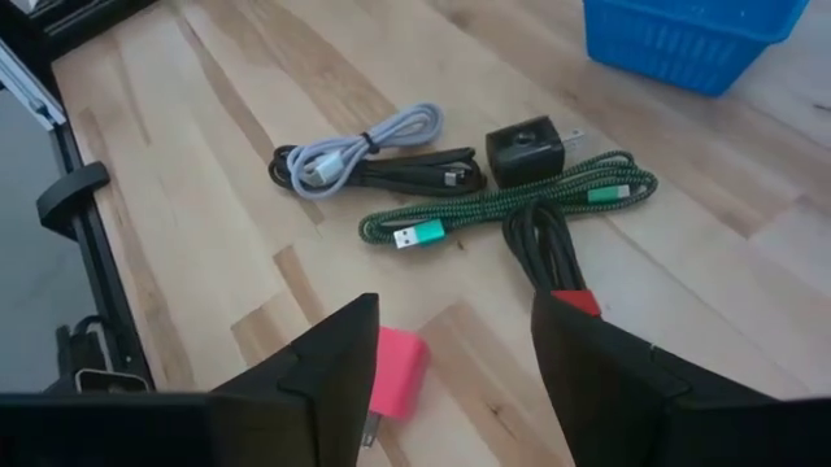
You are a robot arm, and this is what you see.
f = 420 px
> Relative to the gripper, which way, left or right in the camera view, is the black charger plug at (526, 147)'s sideways misalignment?
Right.
> Facing the same way as the lens, would the blue ribbed basket at (688, 43) be off to your right or left?
Right.
